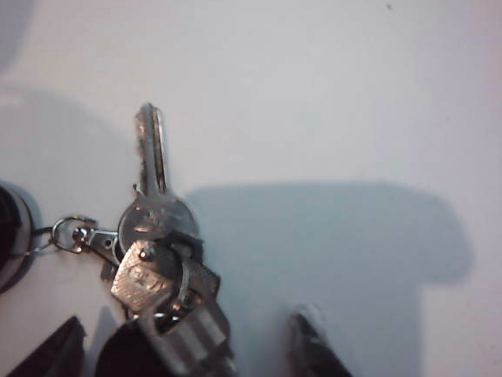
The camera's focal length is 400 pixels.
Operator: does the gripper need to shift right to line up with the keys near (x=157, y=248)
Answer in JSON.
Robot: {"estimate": false}
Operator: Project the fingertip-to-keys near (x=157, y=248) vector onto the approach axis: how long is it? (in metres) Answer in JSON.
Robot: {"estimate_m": 0.020}
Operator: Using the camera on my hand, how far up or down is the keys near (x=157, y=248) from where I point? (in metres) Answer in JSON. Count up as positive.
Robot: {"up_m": 0.005}
